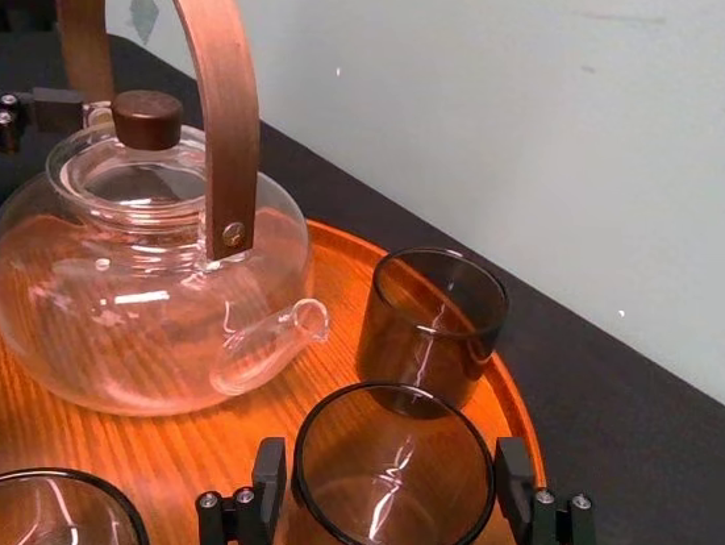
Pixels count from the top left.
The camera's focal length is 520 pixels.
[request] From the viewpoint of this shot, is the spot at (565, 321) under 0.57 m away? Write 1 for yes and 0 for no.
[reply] 1
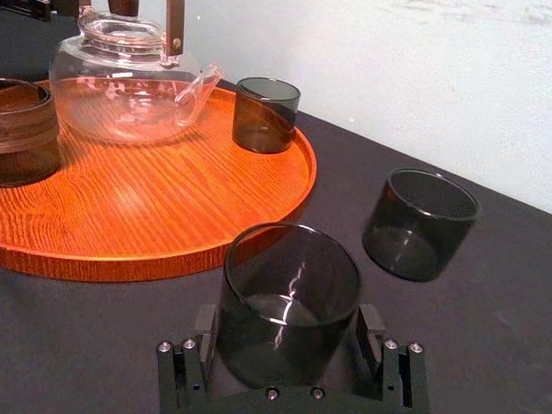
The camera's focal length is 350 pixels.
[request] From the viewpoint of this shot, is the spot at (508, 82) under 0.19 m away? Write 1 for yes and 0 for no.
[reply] 0
